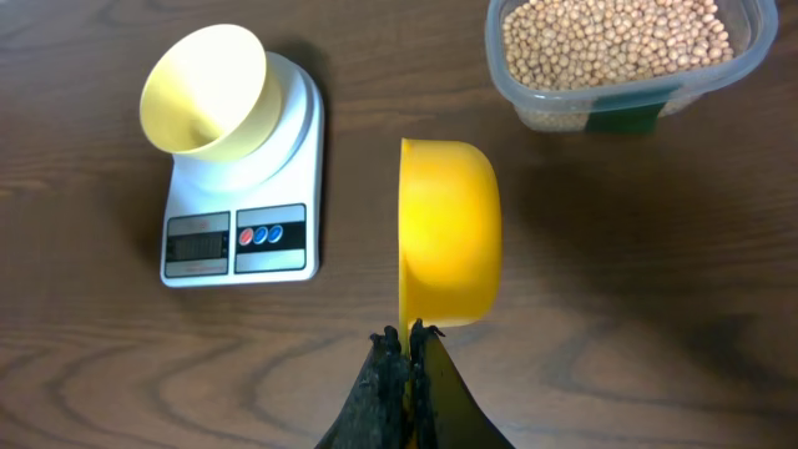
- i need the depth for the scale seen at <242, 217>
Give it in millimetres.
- 347 mm
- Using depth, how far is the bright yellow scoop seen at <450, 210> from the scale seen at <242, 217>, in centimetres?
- 28.5 cm
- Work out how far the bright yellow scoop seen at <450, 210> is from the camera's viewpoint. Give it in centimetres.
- 10.1 cm
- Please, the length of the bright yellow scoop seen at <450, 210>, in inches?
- 2.0 in
